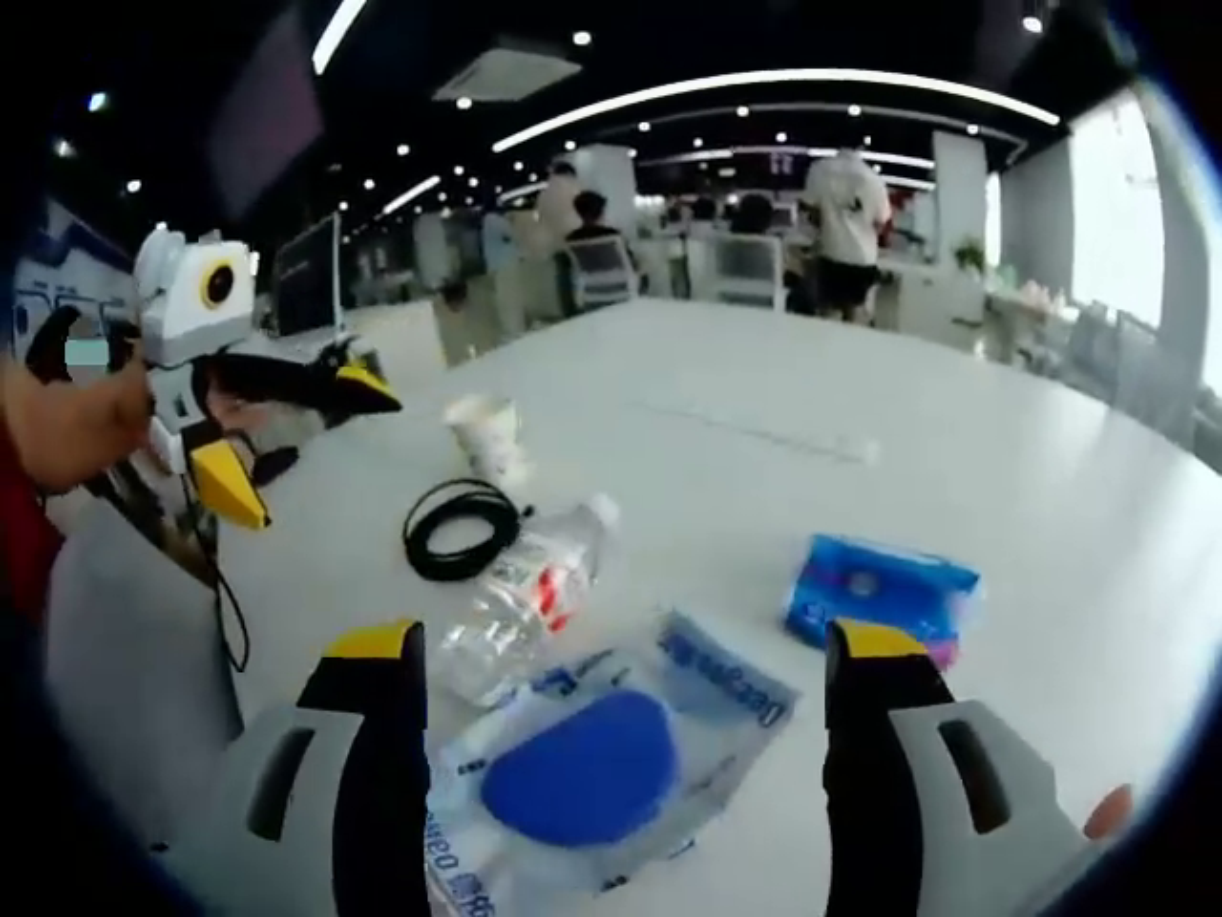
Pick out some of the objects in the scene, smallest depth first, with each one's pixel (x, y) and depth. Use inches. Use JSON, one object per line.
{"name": "blue tissue pack", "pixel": [925, 597], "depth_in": 7.8}
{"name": "clear plastic bottle", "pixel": [531, 591], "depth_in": 8.7}
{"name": "white paper cup", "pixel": [485, 428], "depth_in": 14.2}
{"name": "black cable coil", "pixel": [482, 499], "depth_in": 14.7}
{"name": "computer monitor", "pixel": [306, 272], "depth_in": 23.5}
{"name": "white office chair", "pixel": [747, 270], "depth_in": 86.9}
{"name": "computer monitor", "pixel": [783, 218], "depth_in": 99.2}
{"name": "white office chair", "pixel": [604, 274], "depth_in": 108.3}

